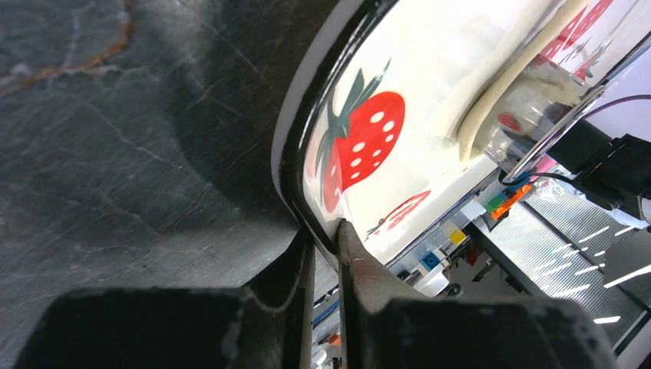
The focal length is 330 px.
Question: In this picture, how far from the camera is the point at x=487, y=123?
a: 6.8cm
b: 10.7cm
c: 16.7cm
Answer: c

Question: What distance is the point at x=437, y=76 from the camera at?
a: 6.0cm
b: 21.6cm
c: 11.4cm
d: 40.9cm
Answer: c

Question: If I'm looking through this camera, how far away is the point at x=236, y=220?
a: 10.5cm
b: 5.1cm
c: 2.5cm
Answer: a

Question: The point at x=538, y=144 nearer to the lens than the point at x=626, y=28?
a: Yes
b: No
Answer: a

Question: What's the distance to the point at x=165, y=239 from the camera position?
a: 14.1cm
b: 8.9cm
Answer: b

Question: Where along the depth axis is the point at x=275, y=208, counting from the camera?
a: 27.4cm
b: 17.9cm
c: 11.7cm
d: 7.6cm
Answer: c

